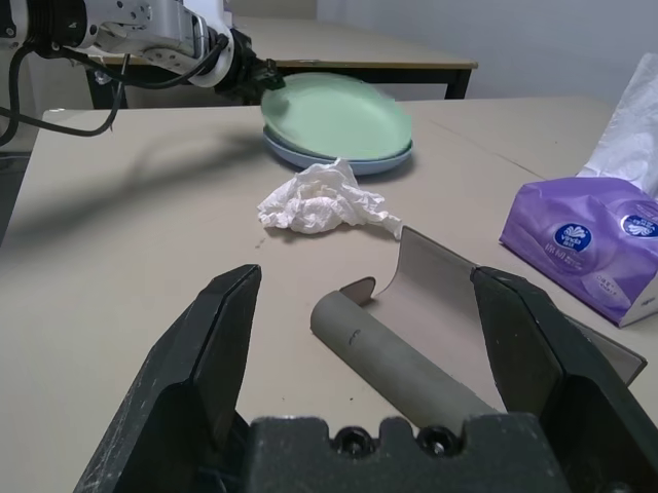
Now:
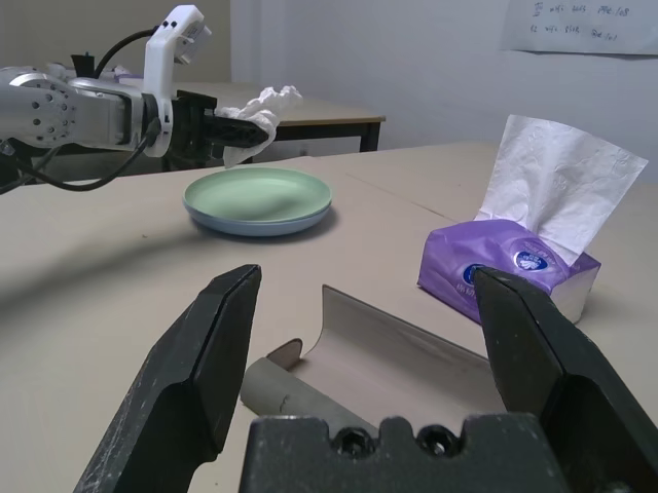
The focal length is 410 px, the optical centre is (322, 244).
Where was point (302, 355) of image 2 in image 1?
[374, 295]
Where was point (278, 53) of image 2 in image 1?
out of view
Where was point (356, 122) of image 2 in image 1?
[443, 68]
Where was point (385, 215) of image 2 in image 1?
[469, 166]
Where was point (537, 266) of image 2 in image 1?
[649, 233]
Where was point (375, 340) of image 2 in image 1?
[452, 289]
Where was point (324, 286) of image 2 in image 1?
[404, 227]
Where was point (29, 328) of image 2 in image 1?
[121, 237]
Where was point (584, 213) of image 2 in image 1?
out of view
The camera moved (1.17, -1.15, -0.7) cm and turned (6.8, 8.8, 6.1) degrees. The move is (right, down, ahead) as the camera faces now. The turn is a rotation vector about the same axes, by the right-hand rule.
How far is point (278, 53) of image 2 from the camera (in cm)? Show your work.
Same point in image 1: out of view, so can't triangulate
Depth ≈ 242.4 cm
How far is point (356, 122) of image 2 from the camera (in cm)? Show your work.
Same point in image 1: (443, 68)
Lens distortion: small
Without the rotation = (443, 68) rotated by (-6.8, -8.8, -6.1) degrees = (358, 119)
Shift in y = 119 - 122 = -3 px, too small to triangulate
Depth ≈ 142.3 cm
